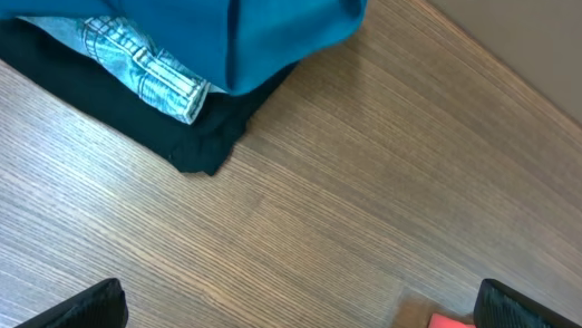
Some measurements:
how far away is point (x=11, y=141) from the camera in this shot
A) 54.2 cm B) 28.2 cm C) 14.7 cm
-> B
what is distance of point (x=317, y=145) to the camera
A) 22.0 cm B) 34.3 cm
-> B
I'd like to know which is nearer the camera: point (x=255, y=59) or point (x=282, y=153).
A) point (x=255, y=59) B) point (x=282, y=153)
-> A
